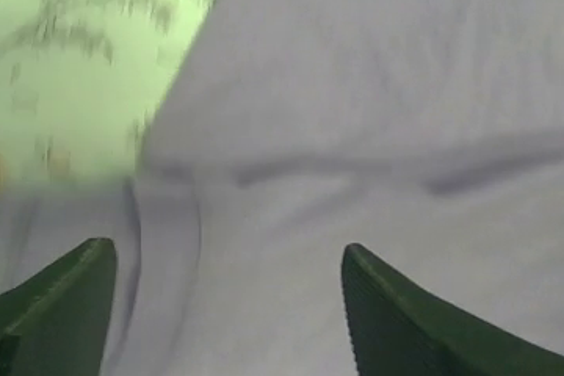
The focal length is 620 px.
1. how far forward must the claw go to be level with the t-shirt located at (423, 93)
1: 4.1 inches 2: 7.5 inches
1
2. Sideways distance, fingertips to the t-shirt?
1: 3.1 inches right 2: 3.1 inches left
1
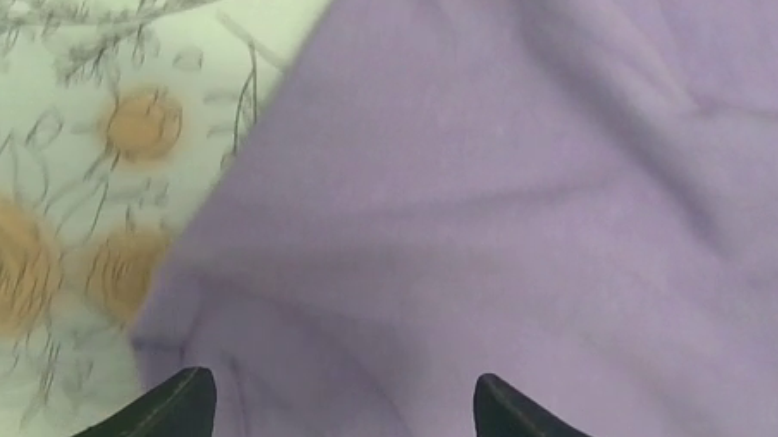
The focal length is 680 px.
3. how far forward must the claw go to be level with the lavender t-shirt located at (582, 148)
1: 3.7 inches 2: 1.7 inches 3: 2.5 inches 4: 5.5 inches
3
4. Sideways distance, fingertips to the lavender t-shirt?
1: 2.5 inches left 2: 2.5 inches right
2
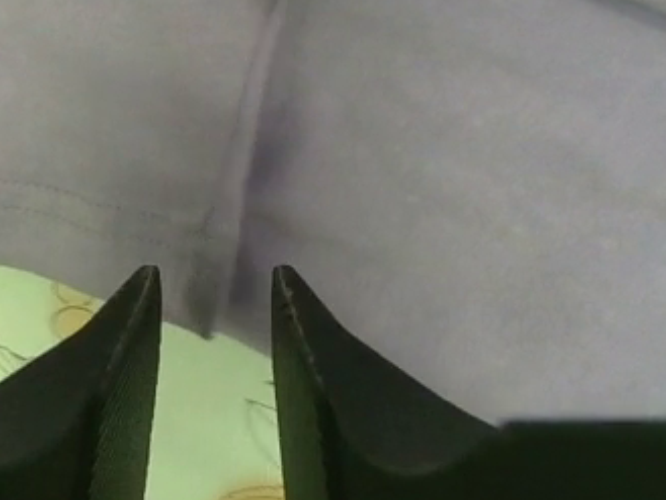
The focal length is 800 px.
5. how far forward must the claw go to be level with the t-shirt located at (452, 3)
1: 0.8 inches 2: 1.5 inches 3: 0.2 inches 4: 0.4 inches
2
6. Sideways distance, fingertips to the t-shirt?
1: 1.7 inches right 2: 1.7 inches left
1
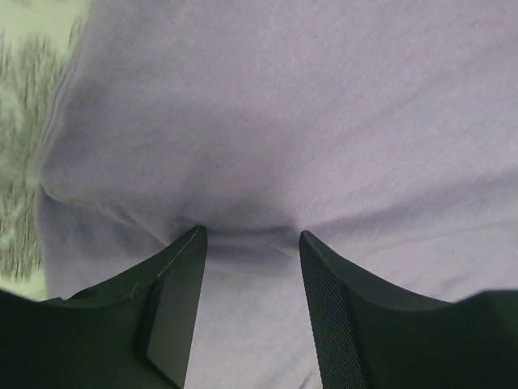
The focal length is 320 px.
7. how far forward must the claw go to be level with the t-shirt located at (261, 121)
0.9 inches
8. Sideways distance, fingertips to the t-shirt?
0.2 inches right
